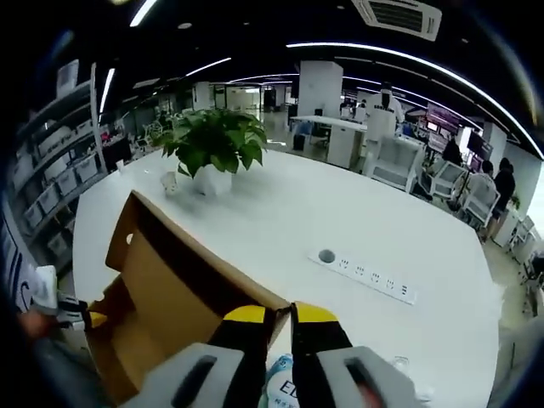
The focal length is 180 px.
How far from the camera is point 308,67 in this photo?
370.9 cm

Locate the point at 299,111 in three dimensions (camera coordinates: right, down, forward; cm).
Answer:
(58.0, -319.3, 458.0)

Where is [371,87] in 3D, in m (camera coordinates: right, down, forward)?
(2.936, -4.265, 4.057)

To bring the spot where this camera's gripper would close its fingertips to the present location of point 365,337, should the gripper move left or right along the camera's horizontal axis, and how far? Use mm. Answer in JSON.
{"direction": "right", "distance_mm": 148}

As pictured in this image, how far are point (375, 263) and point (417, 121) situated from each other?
6201 millimetres

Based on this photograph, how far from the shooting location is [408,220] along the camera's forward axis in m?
0.539

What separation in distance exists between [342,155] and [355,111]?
2449 millimetres

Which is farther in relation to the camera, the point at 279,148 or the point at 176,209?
the point at 279,148

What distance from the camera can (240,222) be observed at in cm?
50.3

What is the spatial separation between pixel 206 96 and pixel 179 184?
6.271 metres

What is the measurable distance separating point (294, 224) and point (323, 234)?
3.34 inches

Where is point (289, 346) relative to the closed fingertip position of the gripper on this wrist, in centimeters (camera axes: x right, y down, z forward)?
(0.5, 15.9, 12.2)

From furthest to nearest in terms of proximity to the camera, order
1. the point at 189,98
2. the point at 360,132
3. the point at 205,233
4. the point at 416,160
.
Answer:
the point at 189,98, the point at 360,132, the point at 416,160, the point at 205,233

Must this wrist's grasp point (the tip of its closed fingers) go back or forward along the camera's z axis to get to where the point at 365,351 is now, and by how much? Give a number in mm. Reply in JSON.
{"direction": "back", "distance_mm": 77}

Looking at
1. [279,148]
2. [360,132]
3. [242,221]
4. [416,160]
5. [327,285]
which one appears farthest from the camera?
[279,148]

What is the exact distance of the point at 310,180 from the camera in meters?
0.729

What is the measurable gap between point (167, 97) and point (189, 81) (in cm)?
97.8

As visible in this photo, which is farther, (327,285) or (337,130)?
(337,130)

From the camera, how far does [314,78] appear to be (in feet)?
12.636

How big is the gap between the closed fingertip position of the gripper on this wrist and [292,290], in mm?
231

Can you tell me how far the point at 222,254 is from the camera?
0.408m

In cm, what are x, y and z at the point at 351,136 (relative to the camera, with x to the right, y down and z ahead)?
(114.5, -134.0, 249.0)

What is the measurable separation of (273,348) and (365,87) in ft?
21.572

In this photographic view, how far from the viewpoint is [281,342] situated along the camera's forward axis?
25.7 centimetres

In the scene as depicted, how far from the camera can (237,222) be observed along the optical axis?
0.503m

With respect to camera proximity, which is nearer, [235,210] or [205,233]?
[205,233]

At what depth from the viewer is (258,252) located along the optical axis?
0.419 meters
